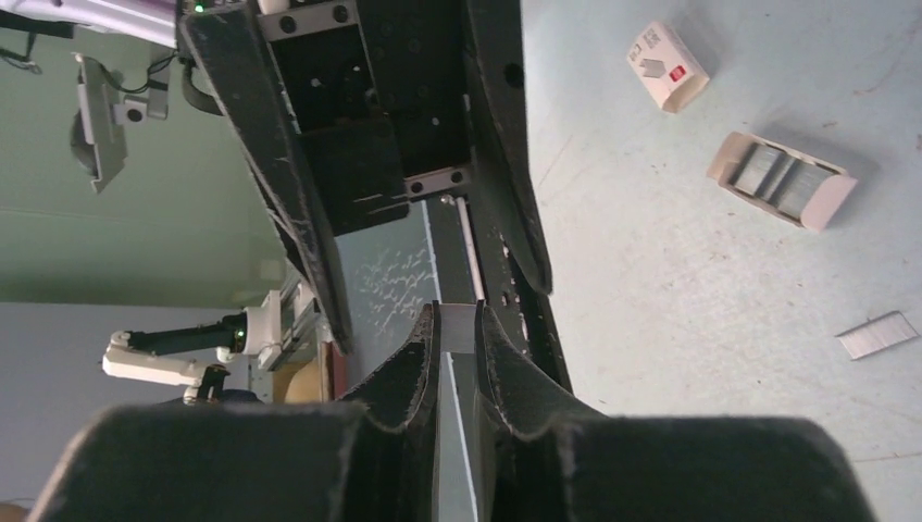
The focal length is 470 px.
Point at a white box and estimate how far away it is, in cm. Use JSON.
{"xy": [673, 76], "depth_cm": 28.8}
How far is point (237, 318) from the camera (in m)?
1.102
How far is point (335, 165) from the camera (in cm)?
19.5
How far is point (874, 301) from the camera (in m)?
0.214
